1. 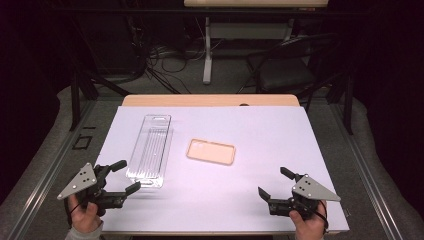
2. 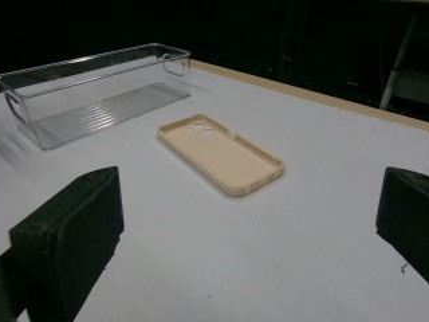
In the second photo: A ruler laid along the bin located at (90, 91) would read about 25.5 cm.
